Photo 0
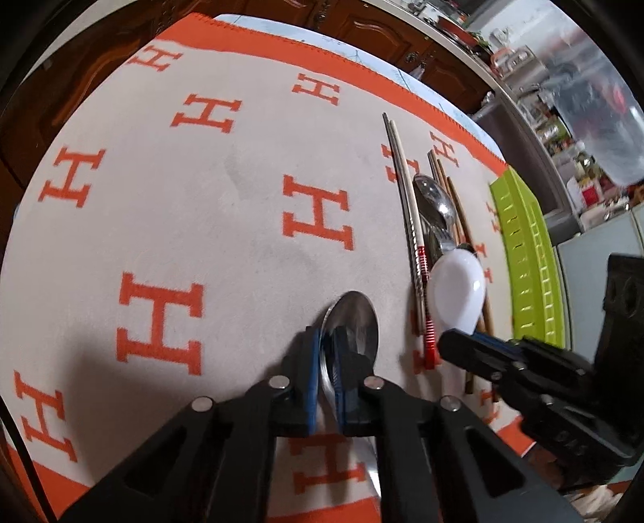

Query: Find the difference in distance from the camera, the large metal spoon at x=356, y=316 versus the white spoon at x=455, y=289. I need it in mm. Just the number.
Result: 21
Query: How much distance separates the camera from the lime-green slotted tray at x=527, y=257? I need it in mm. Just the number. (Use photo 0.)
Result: 227
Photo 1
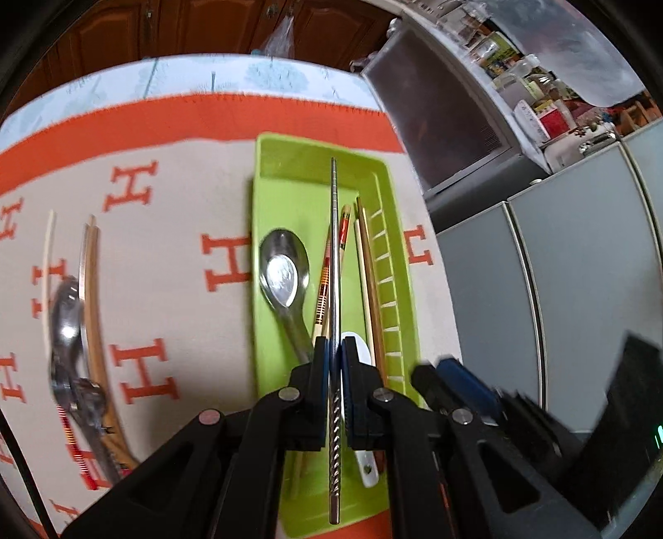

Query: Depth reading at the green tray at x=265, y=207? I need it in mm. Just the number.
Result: 203
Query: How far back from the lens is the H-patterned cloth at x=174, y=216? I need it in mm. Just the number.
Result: 171
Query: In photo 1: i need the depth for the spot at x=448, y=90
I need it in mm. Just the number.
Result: 467
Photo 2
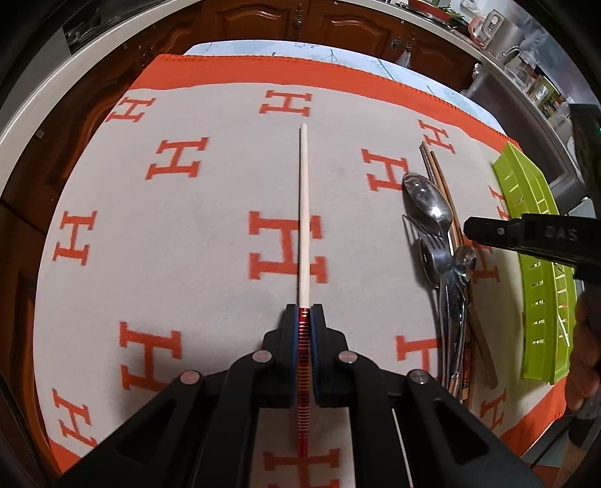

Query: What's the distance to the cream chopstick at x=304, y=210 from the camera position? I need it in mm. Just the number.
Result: 152
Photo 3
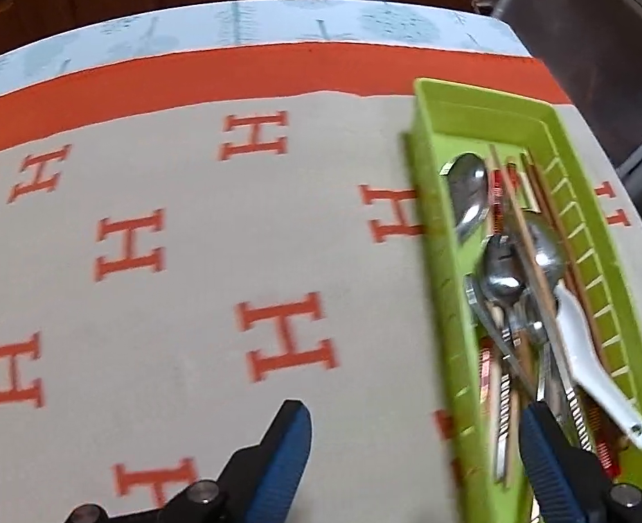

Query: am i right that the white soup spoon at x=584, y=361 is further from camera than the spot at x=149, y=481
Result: Yep.
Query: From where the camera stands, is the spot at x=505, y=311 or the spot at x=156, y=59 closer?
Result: spot at x=505, y=311
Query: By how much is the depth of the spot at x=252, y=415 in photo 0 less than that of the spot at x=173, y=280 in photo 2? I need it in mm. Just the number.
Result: 63
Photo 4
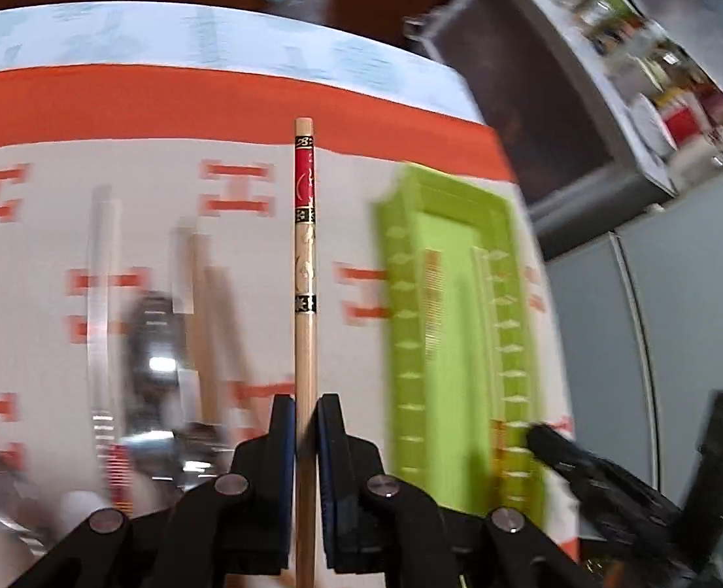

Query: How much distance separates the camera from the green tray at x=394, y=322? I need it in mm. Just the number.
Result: 286
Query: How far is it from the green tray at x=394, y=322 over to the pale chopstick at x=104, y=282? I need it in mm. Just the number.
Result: 195
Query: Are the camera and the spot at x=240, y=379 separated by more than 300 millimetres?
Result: Nope.
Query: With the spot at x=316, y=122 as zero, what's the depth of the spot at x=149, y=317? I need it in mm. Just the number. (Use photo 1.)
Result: -103
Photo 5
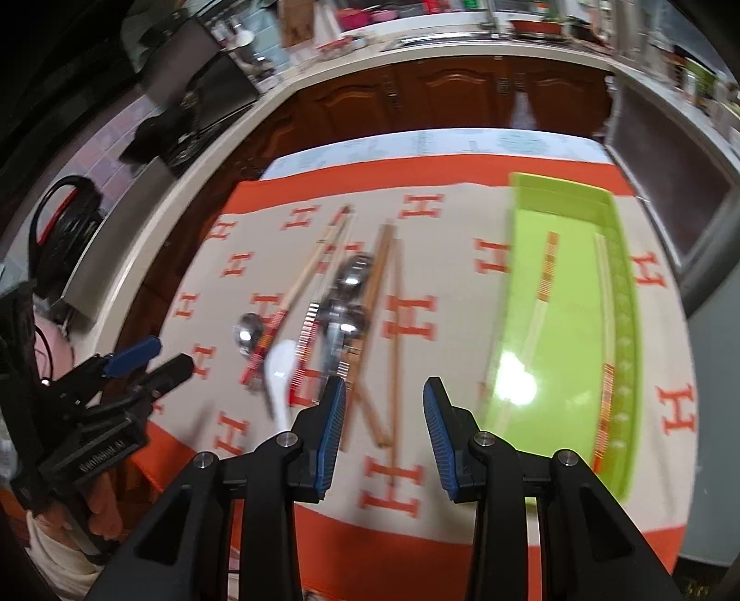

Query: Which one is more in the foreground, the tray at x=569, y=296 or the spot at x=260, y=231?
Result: tray at x=569, y=296
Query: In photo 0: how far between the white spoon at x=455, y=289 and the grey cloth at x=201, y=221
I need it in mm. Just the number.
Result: 139
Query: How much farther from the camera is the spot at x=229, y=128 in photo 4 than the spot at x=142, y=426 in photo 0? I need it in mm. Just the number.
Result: 196
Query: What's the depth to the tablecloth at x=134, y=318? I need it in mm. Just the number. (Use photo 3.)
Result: 228
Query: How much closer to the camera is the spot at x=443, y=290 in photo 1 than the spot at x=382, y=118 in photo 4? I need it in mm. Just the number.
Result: 102
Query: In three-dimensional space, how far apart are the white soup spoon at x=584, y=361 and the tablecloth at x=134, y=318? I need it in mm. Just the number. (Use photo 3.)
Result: 267
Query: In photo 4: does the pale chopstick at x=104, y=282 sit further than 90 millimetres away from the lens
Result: Yep.
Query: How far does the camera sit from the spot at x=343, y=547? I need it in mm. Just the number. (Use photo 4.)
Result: 65
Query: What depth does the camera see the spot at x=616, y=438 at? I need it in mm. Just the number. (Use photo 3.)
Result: 193
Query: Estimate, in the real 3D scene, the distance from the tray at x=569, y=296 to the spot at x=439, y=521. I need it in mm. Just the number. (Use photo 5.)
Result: 223
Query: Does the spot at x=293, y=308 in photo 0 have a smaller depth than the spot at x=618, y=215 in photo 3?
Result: Yep.
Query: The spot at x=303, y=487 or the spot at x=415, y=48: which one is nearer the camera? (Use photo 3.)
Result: spot at x=303, y=487
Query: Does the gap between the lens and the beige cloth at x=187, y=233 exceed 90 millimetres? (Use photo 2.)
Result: Yep.
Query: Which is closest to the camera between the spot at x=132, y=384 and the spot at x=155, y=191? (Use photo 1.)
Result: spot at x=132, y=384
